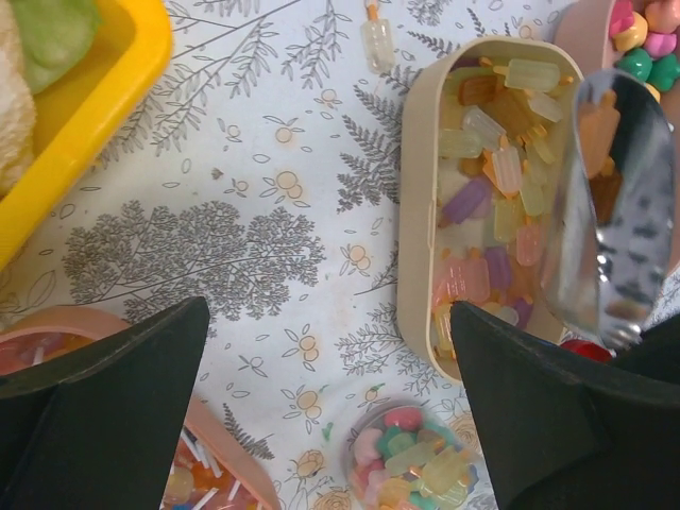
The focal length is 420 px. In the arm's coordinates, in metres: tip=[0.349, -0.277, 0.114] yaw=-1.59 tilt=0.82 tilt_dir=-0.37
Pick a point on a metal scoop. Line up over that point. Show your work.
Metal scoop: pixel (602, 268)
Where the gripper would land: (273, 272)
Error right in the image ≈ 0.115 m
Error up in the image ≈ 0.011 m
Image right, in the arm's axes = (cos(yaw), sin(yaw)) = (cos(-1.59), sin(-1.59)) = (-0.019, -1.000)
Image up, in the arm's axes = (-sin(yaw), cos(yaw)) = (1.000, -0.019)
Move = error right × image right + error up × image up = 0.115 × (-0.019, -1.000) + 0.011 × (1.000, -0.019) = (0.009, -0.115) m
Target = tip + move = (0.349, -0.277) + (0.009, -0.115) = (0.358, -0.392) m
Length of the move = √(0.009² + (-0.115)²) = 0.115 m
Lined up before moving (within 0.02 m)? 0.115 ≥ 0.02, so no
